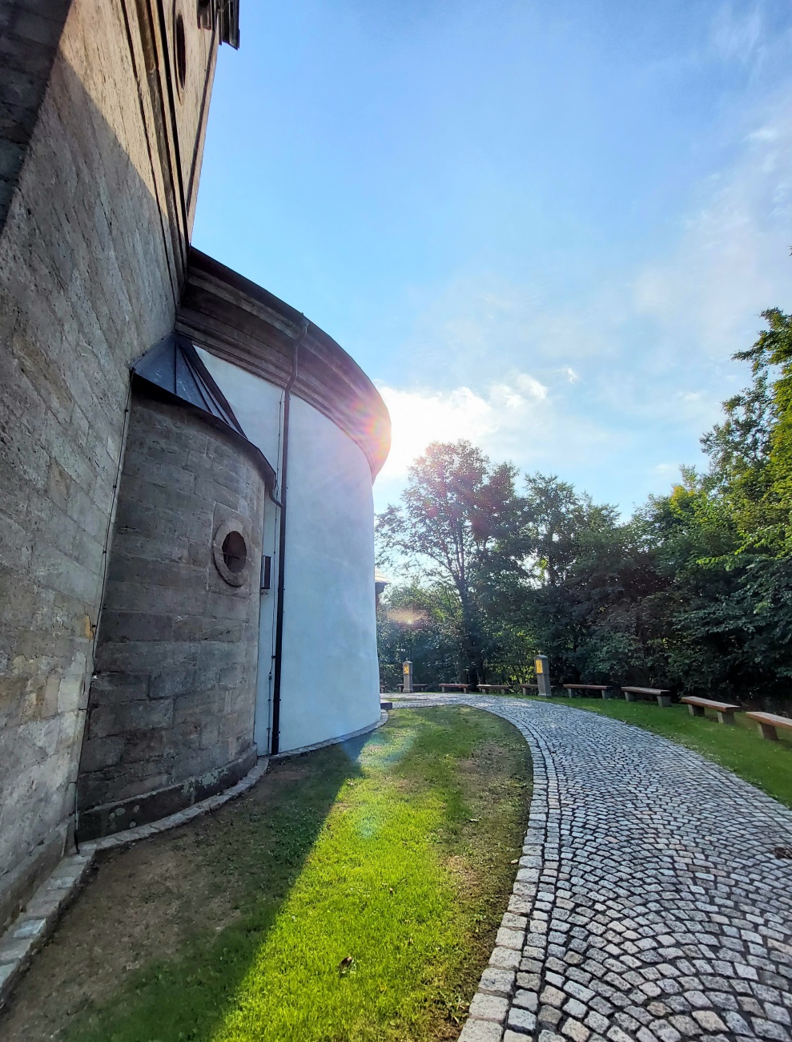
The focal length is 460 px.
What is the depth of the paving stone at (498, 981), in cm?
240.4
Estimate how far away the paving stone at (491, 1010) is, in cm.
223.0
